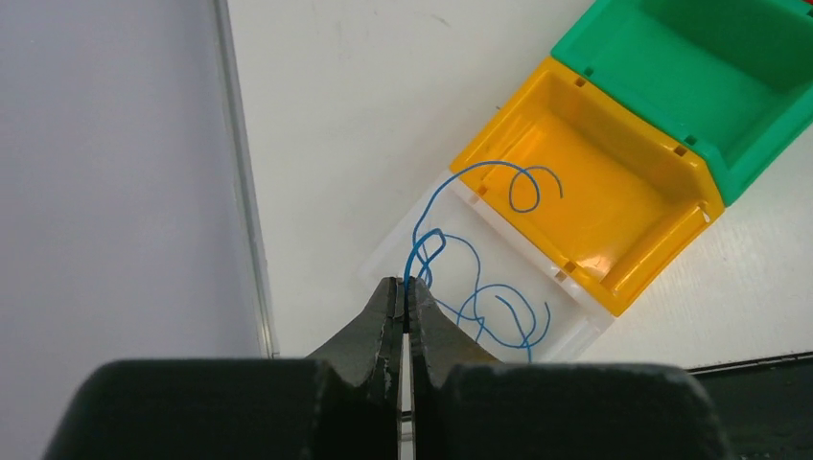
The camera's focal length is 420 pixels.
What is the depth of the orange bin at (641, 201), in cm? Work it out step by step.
Real span ~ 17.8 cm
Edge pixels: (504, 106), (672, 258)
Span in pixels = sqrt((672 - 504)**2 + (258 - 106)**2) = 227 px
Distance = focal length * real span / span in pixels = 420 * 17.8 / 227 = 32.9 cm
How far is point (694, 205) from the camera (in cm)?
31.4
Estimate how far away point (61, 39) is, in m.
0.377
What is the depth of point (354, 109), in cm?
46.9
